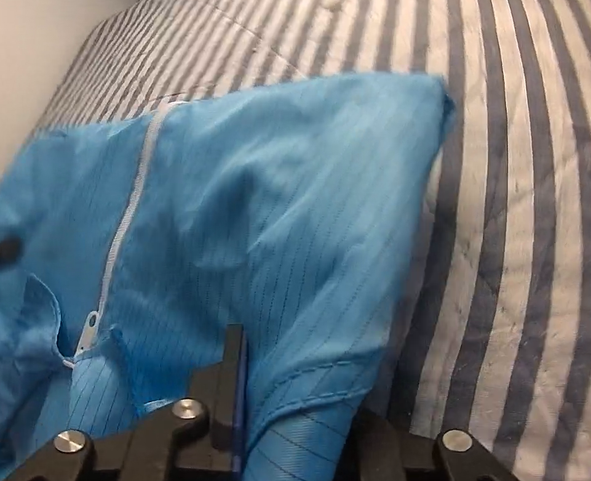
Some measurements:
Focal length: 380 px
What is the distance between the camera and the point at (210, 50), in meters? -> 0.304 m
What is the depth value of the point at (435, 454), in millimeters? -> 69 mm
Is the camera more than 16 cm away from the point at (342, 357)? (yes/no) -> no
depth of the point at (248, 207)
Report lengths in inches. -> 5.3 in
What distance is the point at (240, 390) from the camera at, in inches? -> 3.6 in
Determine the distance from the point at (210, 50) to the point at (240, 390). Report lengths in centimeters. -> 30.7 cm
